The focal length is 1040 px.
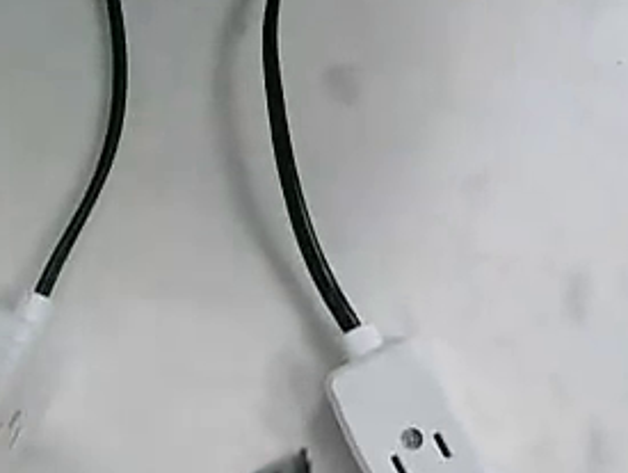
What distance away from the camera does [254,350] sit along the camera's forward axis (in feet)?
0.889

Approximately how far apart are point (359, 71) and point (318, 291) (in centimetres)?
6.1

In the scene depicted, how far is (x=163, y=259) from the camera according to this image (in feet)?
0.897

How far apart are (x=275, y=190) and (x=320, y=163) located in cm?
1.4

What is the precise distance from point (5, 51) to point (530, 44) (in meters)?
0.141

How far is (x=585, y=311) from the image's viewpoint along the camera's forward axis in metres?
0.272

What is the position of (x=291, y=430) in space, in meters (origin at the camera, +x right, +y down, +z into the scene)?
(-0.006, 0.051, 0.269)

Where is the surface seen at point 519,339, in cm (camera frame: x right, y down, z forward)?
(5.5, 2.7, 27.2)

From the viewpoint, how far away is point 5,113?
0.280m

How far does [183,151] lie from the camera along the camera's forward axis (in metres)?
0.277

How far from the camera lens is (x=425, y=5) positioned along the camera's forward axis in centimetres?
28.3

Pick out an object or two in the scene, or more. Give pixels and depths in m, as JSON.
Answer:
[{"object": "white outlet socket", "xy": [409, 467], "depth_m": 0.255}]

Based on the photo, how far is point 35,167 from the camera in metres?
0.279

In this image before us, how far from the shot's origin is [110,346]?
0.892 feet

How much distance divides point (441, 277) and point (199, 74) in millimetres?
84
